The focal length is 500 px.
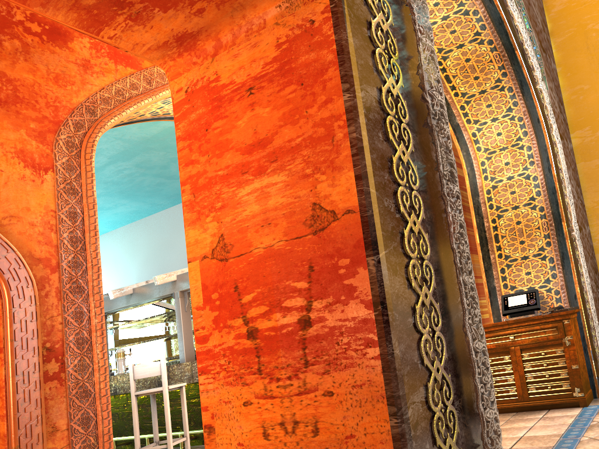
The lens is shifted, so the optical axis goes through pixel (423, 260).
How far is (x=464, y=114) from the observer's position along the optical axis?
6239mm

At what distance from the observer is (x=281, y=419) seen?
7.16ft

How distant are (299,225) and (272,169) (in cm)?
32

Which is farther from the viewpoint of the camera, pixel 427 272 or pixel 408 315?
pixel 427 272

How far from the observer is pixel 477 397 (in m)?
2.37

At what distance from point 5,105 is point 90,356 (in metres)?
2.05

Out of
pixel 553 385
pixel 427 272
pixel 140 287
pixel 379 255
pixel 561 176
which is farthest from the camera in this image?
pixel 140 287

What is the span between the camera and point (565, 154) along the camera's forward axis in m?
7.10

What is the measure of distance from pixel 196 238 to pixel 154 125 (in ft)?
17.2

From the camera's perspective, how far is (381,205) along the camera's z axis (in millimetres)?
2102

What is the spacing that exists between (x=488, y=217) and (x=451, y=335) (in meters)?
4.12

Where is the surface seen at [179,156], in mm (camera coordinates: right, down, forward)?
(-1260, -537, 2592)

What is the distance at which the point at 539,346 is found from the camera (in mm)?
5635

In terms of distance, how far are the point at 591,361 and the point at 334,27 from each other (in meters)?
4.82

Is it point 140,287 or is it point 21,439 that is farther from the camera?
point 140,287

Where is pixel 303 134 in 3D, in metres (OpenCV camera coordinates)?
(-0.53, -0.56, 2.21)

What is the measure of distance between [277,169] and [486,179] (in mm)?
4483

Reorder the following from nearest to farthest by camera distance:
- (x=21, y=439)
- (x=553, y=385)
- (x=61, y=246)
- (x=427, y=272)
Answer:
(x=427, y=272), (x=21, y=439), (x=61, y=246), (x=553, y=385)

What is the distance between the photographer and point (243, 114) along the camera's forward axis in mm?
2389

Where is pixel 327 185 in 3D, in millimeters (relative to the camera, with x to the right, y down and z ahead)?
(-398, -322, 2130)

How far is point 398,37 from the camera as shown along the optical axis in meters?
2.62

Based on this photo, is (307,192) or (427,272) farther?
(427,272)

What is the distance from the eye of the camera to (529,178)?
618 cm
